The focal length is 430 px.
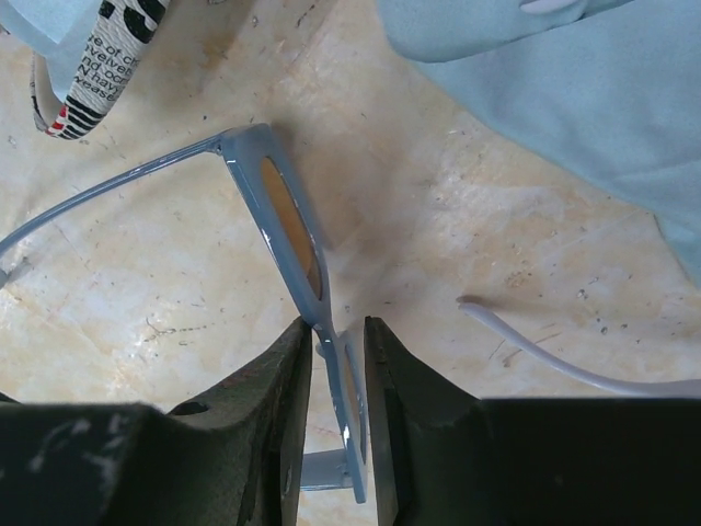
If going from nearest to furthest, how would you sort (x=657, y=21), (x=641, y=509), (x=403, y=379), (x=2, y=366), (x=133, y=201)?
(x=641, y=509), (x=403, y=379), (x=657, y=21), (x=133, y=201), (x=2, y=366)

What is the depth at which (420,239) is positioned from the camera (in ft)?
0.533

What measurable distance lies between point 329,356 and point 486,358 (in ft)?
0.254

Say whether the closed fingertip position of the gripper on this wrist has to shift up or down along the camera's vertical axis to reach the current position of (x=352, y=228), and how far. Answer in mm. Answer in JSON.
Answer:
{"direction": "up", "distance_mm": 35}

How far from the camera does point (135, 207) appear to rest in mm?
166

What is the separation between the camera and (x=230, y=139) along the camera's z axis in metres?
0.114

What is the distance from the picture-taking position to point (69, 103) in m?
0.100

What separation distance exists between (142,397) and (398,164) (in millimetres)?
167

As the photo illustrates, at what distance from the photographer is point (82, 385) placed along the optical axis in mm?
211

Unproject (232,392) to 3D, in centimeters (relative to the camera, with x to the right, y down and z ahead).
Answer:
(-2.3, 2.4, 8.3)

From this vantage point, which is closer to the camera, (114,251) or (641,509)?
(641,509)

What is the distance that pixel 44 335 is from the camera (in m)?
0.199

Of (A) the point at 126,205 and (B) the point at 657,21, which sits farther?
(A) the point at 126,205

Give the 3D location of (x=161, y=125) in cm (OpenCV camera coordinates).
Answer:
(-6.7, -5.0, 15.2)

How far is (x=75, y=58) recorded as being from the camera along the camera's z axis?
10.7 centimetres

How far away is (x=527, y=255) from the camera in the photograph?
0.162 m

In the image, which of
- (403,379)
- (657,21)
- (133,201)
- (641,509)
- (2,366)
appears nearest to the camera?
(641,509)

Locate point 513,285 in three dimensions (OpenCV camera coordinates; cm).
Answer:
(6.4, 0.7, 16.7)

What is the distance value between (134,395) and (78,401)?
3.2 cm

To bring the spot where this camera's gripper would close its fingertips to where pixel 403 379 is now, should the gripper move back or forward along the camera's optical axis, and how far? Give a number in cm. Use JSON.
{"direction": "back", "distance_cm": 5.9}

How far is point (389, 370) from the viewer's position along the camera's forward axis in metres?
0.095

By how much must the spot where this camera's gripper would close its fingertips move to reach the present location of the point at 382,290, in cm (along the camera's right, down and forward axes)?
(1.7, -1.0, 2.4)

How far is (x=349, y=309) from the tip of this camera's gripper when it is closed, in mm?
30

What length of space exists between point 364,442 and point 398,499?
0.117m

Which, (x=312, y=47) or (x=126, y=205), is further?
(x=126, y=205)

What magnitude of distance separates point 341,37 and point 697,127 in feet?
0.376

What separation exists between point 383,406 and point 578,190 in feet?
0.369
